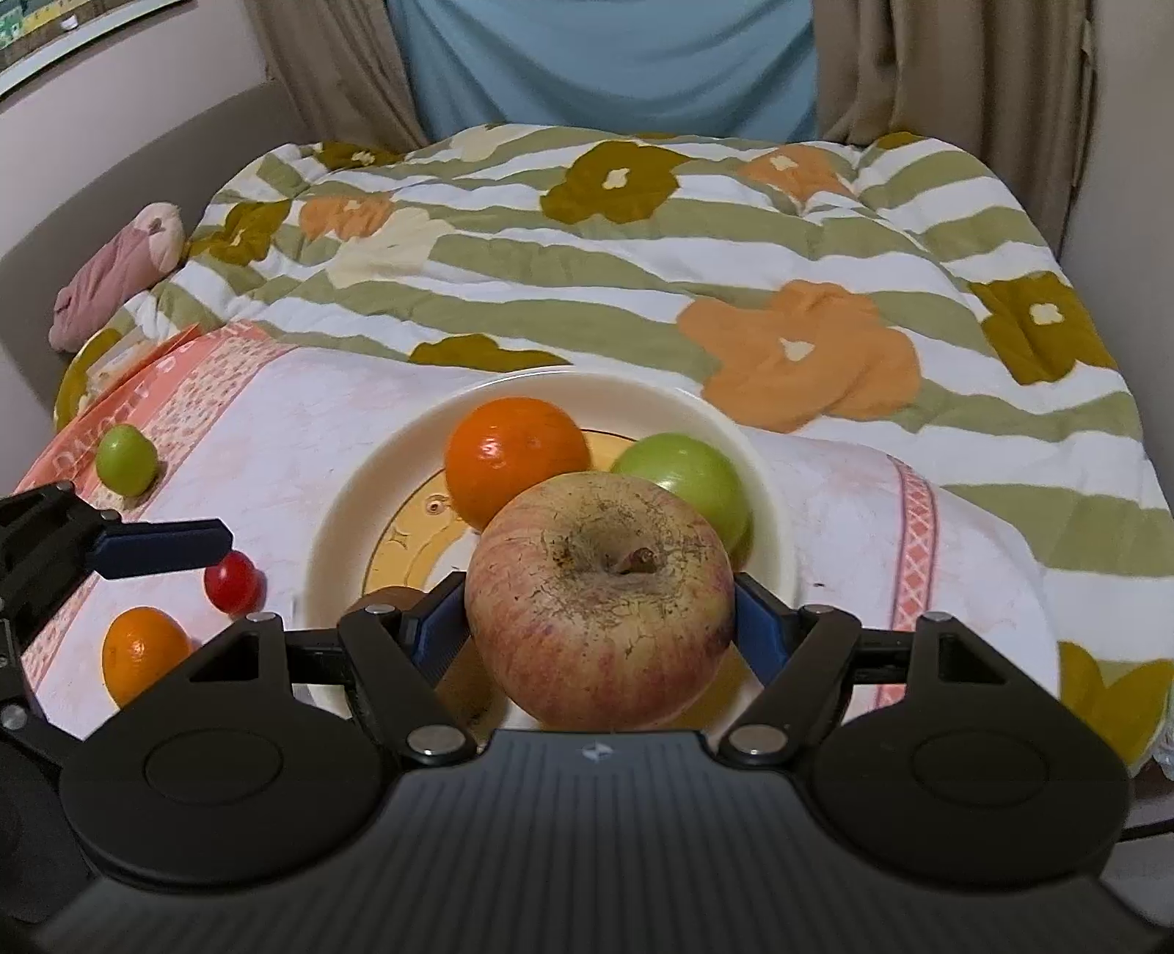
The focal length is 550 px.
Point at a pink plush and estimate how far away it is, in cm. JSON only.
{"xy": [156, 253], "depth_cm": 81.8}
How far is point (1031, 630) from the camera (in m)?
0.159
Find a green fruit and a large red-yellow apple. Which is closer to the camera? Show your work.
Green fruit: pixel (695, 472), depth ~ 18.8 cm
Large red-yellow apple: pixel (596, 584), depth ~ 11.0 cm
Comparison: 11.0 < 18.8
Closer: large red-yellow apple
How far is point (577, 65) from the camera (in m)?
1.180
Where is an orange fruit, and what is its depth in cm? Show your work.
Pixel: (511, 445)
Edges: (448, 487), (570, 417)
Size in the image = sqrt((570 - 448)**2 + (487 - 417)**2) = 141 px
Real size ~ 5.8 cm
Depth = focal length * real size / size in the image = 550 * 5.8 / 141 = 22.6 cm
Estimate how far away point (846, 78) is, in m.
0.833
